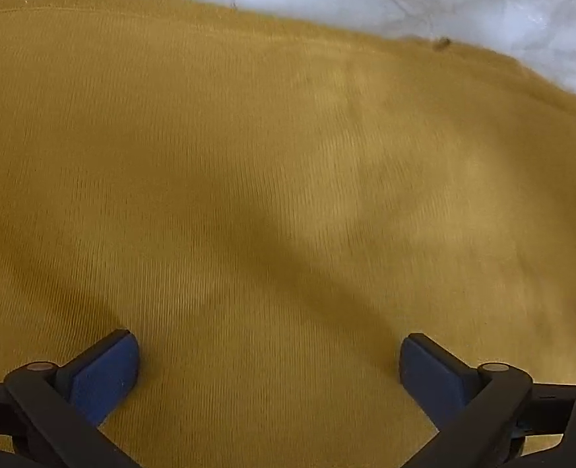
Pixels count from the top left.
(1) Which one is closer to the lens, the spot at pixel (x=354, y=398) or the spot at pixel (x=401, y=170), in this image?
Solution: The spot at pixel (x=354, y=398).
(2) What's the depth of the spot at pixel (x=272, y=203) in this frame?
Solution: Approximately 7 in.
(3) What's the as-the-crow-flies distance from the spot at pixel (x=354, y=398) to the spot at pixel (x=272, y=203)?
Solution: Approximately 3 in.
(4) Let me know how far beyond the spot at pixel (x=76, y=404) the spot at pixel (x=222, y=199) sits along the viewing direction.
Solution: Approximately 3 in.
(5) How far does the spot at pixel (x=218, y=62) lie from the point of view of this shot?
Solution: Approximately 8 in.
(6) distance camera the spot at pixel (x=311, y=185)
Solution: Approximately 7 in.
(7) Tell me the distance between the spot at pixel (x=222, y=199) and the spot at pixel (x=401, y=170).
Solution: Approximately 3 in.
